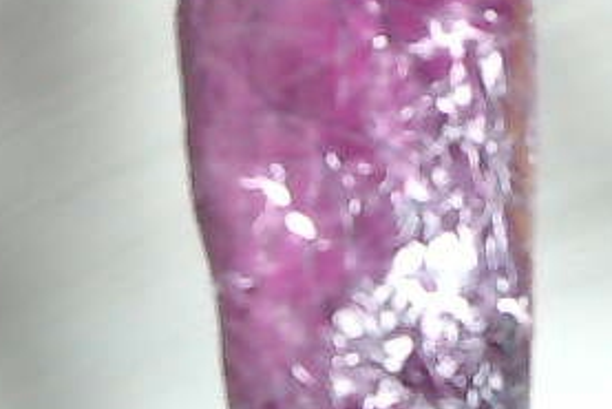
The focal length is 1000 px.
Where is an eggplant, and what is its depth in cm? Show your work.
Position in the image: (361, 301)
Endpoints: (220, 324), (531, 321)
Size in the image = sqrt((531 - 220)^2 + (324 - 321)^2) = 311 px
True size ≈ 2.8 cm
Depth = focal length * true size / size in the image = 1000 * 2.8 / 311 = 9.0 cm
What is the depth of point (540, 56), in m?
0.326
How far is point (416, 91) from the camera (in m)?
0.081
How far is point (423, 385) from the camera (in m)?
0.087
